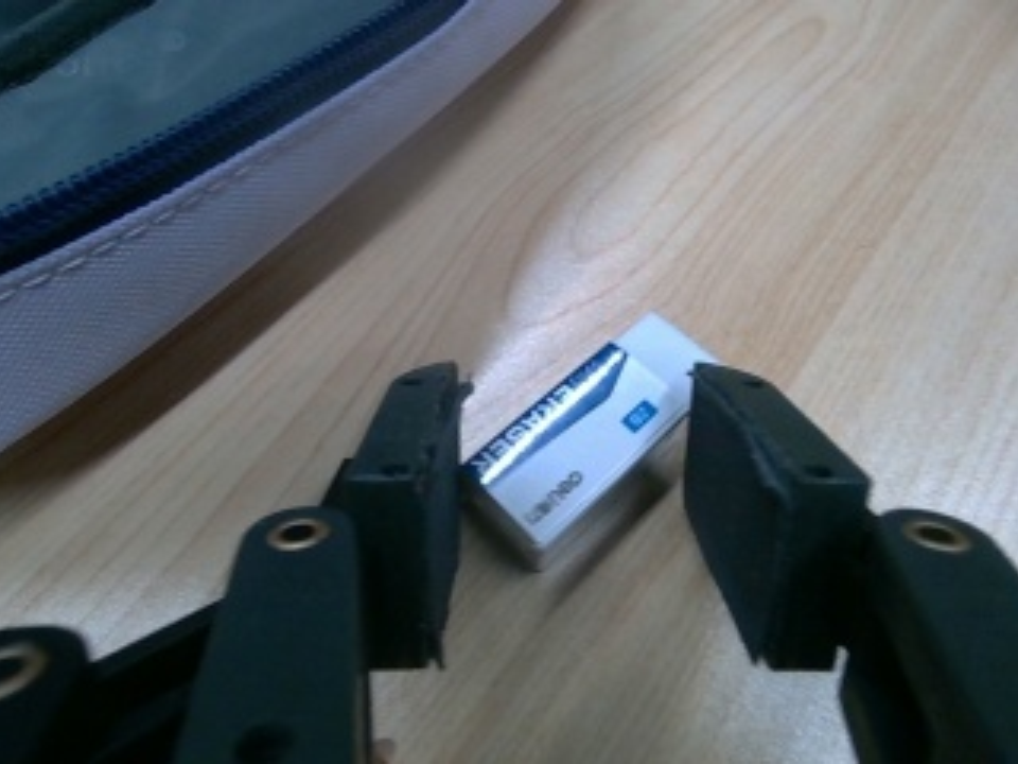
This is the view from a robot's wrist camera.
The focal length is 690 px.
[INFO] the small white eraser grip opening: 1.8 cm
